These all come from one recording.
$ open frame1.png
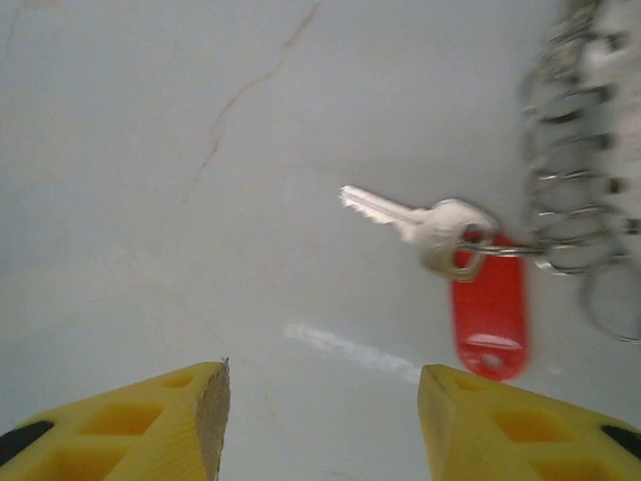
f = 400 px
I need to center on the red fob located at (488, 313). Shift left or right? right
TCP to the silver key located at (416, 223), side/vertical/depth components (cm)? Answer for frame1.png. right 3.1, up 1.9, forward 5.1
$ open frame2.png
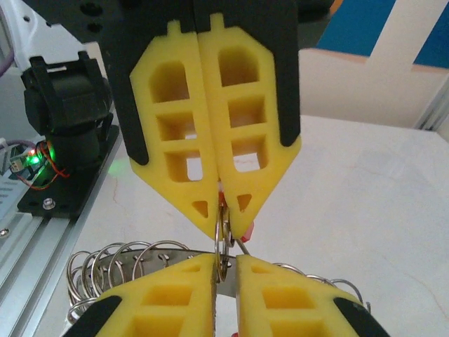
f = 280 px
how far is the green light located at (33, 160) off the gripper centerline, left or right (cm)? left 25.3
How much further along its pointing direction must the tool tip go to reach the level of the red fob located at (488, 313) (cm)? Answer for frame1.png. 3.2
